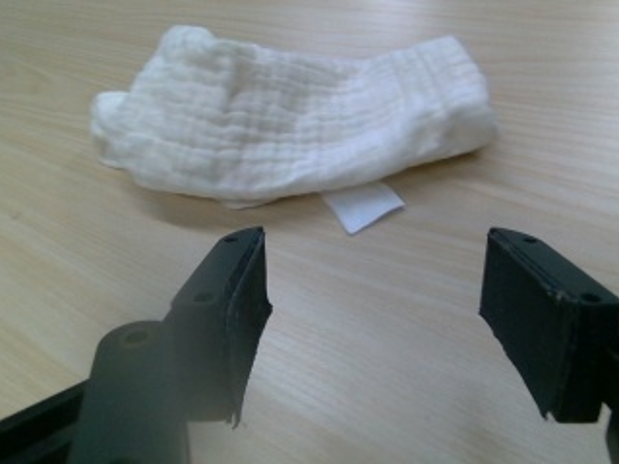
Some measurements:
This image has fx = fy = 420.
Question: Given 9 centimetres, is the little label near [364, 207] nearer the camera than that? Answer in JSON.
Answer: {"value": false}

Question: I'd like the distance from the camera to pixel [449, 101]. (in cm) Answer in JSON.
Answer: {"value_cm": 18.4}

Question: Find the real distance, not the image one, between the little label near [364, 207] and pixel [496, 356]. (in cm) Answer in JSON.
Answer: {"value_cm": 8.4}

